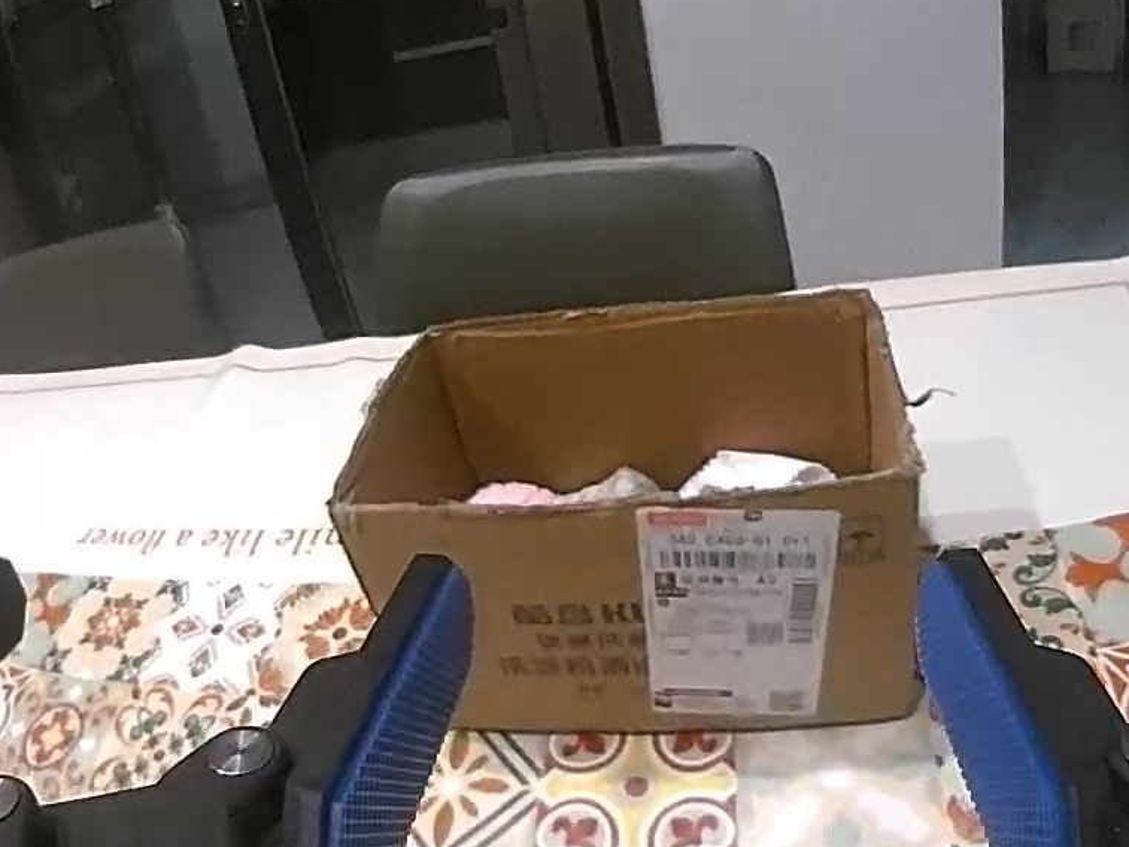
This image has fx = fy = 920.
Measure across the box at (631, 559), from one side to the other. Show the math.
Real size ≈ 20.2 cm
Edge pixels: (612, 310), (644, 730)
Size in pixels = √((644 - 612)² + (730 - 310)²) = 421 px
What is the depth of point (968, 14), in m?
1.384
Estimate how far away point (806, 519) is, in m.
0.322
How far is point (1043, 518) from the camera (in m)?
0.486
